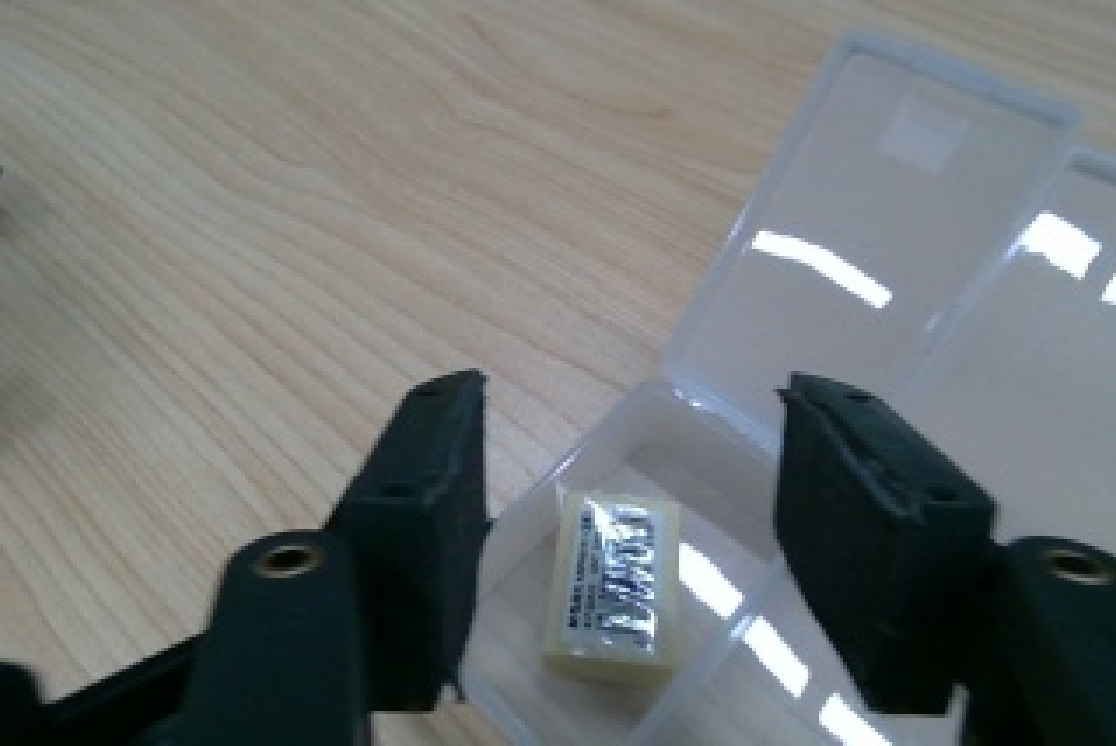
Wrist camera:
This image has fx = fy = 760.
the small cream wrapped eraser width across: 23 millimeters
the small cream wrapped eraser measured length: 36 millimeters
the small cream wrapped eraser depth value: 141 millimeters
